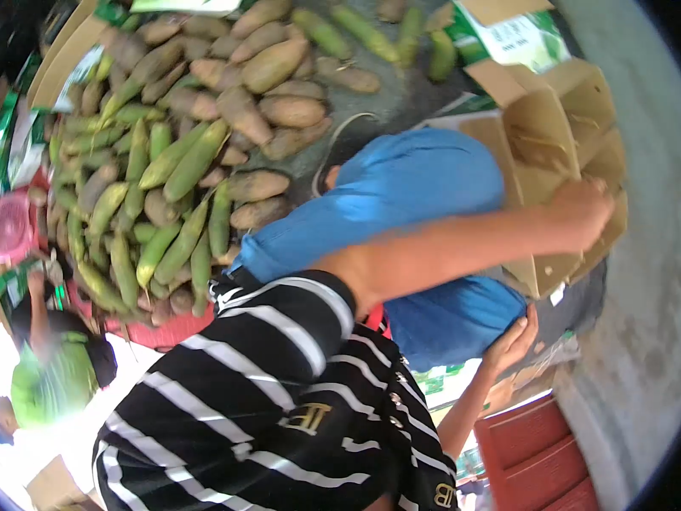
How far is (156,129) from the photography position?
17.10 inches

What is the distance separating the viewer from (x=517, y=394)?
48.00 inches

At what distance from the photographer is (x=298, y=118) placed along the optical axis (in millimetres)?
469

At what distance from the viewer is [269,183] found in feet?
1.95

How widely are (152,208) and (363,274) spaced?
515 millimetres

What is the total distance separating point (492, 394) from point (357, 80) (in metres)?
1.64

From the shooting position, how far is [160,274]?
0.53 m

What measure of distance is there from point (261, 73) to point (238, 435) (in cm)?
57.3

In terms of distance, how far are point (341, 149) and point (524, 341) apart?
56.5 cm

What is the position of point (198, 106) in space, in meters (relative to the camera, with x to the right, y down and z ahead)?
(-0.320, -0.345, 0.466)

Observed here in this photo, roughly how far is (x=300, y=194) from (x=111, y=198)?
0.48 meters

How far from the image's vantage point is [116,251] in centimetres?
47.5

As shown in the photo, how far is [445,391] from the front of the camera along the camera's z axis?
102.5 cm

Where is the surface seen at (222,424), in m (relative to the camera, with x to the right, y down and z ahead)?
(-0.060, 0.090, 0.108)

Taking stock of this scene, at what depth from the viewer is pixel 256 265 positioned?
13.78 inches

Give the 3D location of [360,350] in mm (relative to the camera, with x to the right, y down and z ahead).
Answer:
(22, 99, 261)

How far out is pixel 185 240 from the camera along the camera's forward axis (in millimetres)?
549
